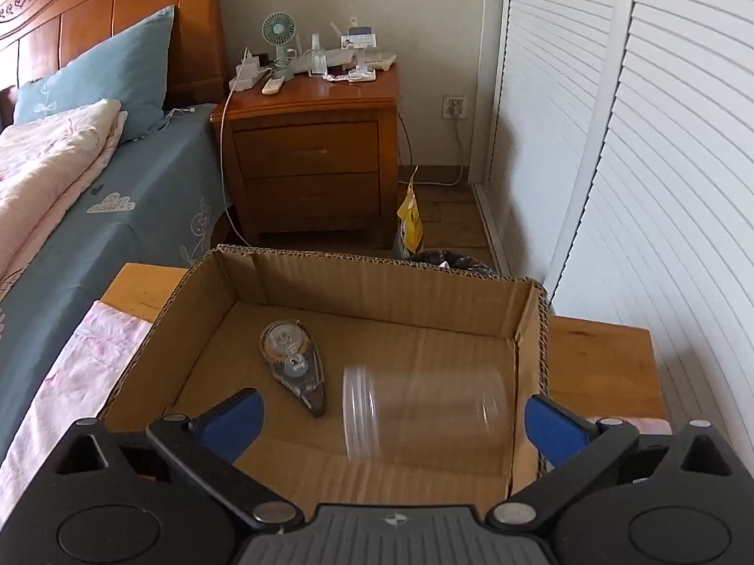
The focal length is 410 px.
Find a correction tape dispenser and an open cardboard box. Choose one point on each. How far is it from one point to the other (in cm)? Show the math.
Correction tape dispenser: at (295, 363), depth ≈ 28.0 cm
Open cardboard box: at (366, 276), depth ≈ 28.8 cm
Difference in the image plane ≈ 8.0 cm
Depth difference = 28.8 − 28.0 = 0.8 cm
Straight-line distance = √(difference in the image plane² + depth difference²) = √(8.0² + 0.8²) = 8.0 cm
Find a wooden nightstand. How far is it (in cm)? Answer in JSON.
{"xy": [312, 156], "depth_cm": 99.2}
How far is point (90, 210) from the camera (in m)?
0.65
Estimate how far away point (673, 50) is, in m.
0.31
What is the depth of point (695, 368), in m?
0.34
